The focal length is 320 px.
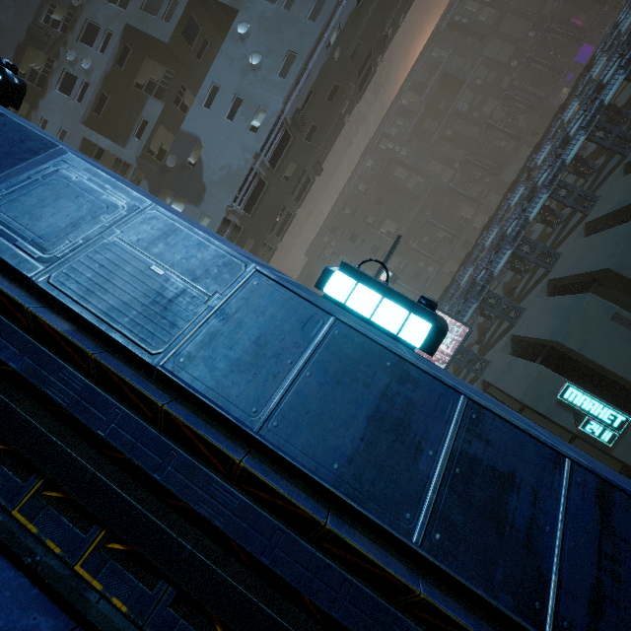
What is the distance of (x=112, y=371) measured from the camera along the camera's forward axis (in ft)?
5.56

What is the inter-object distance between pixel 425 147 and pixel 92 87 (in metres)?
36.8

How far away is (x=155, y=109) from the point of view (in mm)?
18797

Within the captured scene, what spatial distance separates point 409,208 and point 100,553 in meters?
40.1

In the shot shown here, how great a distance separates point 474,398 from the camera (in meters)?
1.96

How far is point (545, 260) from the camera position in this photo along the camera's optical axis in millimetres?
16234

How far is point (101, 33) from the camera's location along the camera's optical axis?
17703 mm

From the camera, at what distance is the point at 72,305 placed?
1.86 meters

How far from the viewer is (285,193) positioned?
22000 mm

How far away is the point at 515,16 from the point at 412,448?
54.3m

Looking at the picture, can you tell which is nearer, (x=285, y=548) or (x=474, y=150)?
(x=285, y=548)

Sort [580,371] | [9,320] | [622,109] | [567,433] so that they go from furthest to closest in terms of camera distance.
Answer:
[622,109]
[580,371]
[567,433]
[9,320]

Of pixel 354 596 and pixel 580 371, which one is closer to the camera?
pixel 354 596

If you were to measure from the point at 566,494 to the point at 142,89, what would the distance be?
25.6 metres

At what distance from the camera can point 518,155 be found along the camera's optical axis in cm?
3641

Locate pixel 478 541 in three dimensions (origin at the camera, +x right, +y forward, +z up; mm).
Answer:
(808, 1562, -1120)

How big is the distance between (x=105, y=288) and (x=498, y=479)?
2.55m

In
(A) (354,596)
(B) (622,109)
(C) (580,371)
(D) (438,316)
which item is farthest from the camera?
(B) (622,109)

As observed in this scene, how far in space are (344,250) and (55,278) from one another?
39344 mm

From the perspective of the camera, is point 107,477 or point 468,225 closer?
point 107,477

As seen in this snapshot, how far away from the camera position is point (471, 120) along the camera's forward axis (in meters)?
37.5

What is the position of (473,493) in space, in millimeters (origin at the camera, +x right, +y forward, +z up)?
(840, 1674, -944)

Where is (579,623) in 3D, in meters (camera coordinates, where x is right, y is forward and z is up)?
(1.22, 1.46, -1.42)
